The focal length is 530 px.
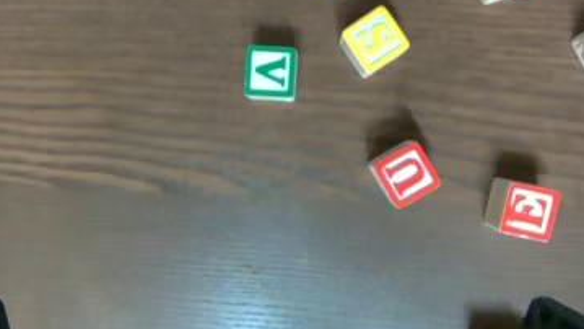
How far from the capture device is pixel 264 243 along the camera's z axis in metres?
0.352

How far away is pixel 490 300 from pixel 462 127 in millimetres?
112

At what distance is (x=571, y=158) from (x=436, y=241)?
99mm

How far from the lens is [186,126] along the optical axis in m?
0.349

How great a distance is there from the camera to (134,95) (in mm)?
350

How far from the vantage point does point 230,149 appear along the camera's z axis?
0.349 metres

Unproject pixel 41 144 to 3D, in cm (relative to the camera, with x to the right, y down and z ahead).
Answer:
(-17.3, -1.4, 35.3)

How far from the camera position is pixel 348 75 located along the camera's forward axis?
344 millimetres

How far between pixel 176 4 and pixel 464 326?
0.282 m

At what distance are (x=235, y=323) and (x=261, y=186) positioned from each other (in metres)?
0.093

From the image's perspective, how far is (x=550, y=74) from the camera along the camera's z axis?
1.117 ft

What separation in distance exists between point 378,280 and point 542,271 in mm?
103

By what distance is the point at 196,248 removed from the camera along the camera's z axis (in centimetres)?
35.3

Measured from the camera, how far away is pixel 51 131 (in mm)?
353

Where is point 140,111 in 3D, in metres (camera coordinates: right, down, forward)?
(-0.102, -0.036, 0.350)

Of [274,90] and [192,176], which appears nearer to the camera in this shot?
[274,90]

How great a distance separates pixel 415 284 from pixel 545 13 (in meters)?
0.190

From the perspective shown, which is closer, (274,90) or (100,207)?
(274,90)

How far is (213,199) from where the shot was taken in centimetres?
35.1

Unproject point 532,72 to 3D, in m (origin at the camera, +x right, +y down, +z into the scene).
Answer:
(0.152, -0.058, 0.341)
